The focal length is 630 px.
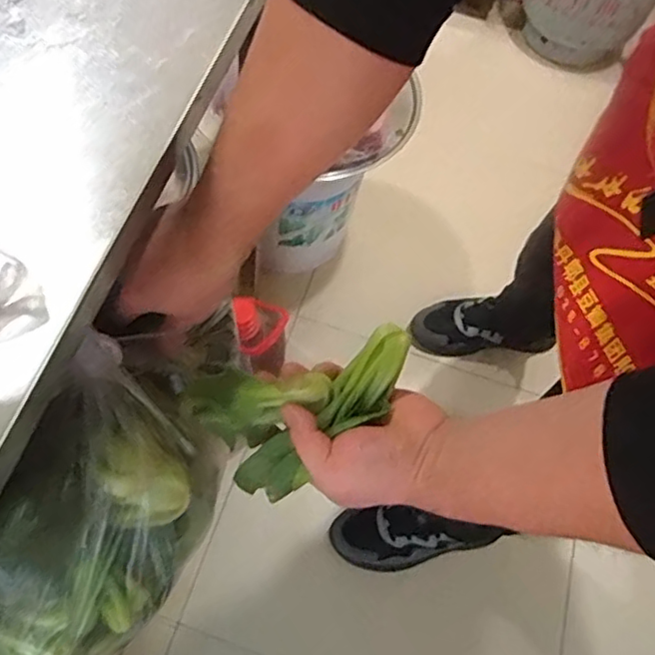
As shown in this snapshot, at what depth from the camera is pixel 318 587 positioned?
108.3cm

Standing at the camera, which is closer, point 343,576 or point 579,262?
point 579,262

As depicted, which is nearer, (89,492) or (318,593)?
(89,492)

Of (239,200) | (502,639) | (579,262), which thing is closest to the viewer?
(239,200)

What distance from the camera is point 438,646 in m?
1.055

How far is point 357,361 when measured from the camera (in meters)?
0.464

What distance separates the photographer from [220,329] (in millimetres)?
606

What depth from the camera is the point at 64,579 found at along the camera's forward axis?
436 millimetres

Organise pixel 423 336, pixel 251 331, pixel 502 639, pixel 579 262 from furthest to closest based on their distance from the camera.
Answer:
pixel 423 336 > pixel 502 639 > pixel 251 331 > pixel 579 262

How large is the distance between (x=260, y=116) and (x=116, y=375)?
0.754 feet

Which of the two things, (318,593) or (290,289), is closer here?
(318,593)

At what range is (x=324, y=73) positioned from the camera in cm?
40.3

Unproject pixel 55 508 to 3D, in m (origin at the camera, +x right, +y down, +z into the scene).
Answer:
(-0.191, 0.127, 0.432)

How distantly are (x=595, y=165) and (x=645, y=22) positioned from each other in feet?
4.962

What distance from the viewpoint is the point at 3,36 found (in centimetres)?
44.8

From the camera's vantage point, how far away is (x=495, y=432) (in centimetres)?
39.9

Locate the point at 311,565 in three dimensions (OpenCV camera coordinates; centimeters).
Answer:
(-2.9, 41.3, 109.3)

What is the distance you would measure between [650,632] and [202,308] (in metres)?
1.011

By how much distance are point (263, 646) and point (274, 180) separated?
858 millimetres

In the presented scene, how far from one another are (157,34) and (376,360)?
29.1 cm

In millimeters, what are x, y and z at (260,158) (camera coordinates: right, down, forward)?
(-46, -114, 426)

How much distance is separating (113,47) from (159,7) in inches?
2.29

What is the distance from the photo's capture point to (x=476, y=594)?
1094 millimetres
